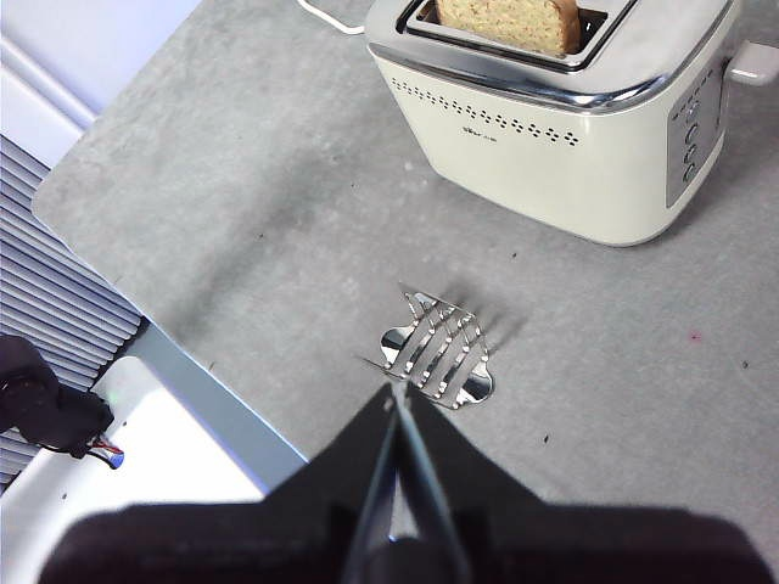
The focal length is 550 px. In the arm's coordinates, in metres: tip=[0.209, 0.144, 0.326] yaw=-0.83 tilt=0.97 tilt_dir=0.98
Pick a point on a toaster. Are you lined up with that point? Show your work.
Toaster: at (597, 140)
Spot straight below the gripper: (548, 567)
Offset right in the picture ≈ 0.075 m
Offset up in the picture ≈ 0.214 m
Picture right, in the arm's axes = (cos(yaw), sin(yaw)) = (cos(-0.83), sin(-0.83)) = (0.675, -0.738)
Picture up, in the arm's axes = (-sin(yaw), cos(yaw)) = (0.738, 0.675)
Move = offset right * picture right + offset up * picture up = 0.075 * (0.675, -0.738) + 0.214 * (0.738, 0.675) = (0.209, 0.089) m
Goal = tip + move = (0.209, 0.144) + (0.209, 0.089) = (0.418, 0.233) m
Length of the move = sqrt(0.209^2 + 0.089^2) = 0.227 m
Lined up (within 0.02 m)? 0.227 >= 0.02, so no
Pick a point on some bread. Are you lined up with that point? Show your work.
Bread: at (533, 24)
Spot straight below the gripper: (548, 567)
Offset right in the picture ≈ 0.051 m, ignoring height (the point only appears left of the landing spot because of the viewpoint)
Offset up in the picture ≈ 0.290 m
Picture right, in the arm's axes = (cos(yaw), sin(yaw)) = (cos(-0.83), sin(-0.83)) = (0.675, -0.738)
Picture up, in the arm's axes = (-sin(yaw), cos(yaw)) = (0.738, 0.675)
Move = offset right * picture right + offset up * picture up = 0.051 * (0.675, -0.738) + 0.290 * (0.738, 0.675) = (0.248, 0.158) m
Goal = tip + move = (0.209, 0.144) + (0.248, 0.158) = (0.457, 0.302) m
Length of the move = sqrt(0.248^2 + 0.158^2) = 0.294 m
Lined up (within 0.02 m)? 0.294 >= 0.02, so no
